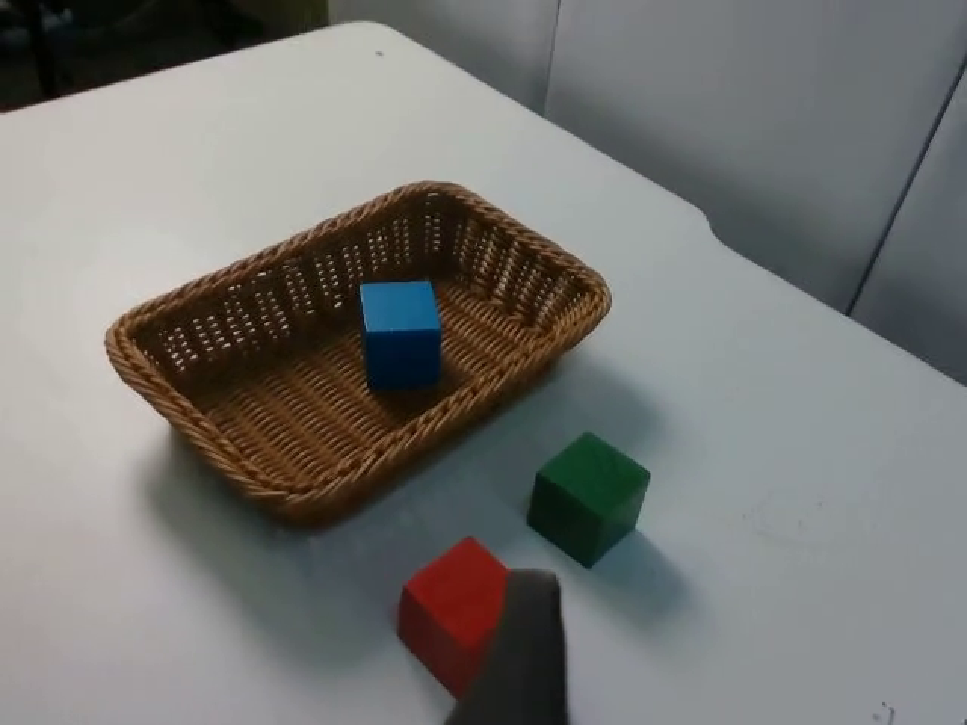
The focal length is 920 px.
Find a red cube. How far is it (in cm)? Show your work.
Position in the image: (455, 612)
Endpoints: (417, 656), (505, 568)
Apparent size = √((505 − 417)² + (656 − 568)²) = 124 px
Physical size ≈ 6.7 cm
Depth = focal length × physical size / apparent size = 920 × 6.7 / 124 = 49.7 cm
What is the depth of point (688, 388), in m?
0.685
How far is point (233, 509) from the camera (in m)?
0.561
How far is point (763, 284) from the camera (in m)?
0.794
